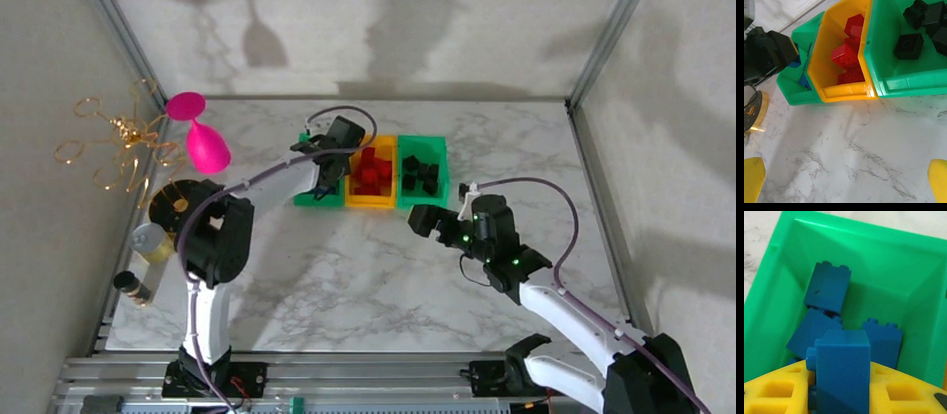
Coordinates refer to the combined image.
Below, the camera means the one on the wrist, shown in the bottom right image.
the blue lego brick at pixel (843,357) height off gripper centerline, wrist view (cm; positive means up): 2.5
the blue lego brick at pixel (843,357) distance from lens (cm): 6.8
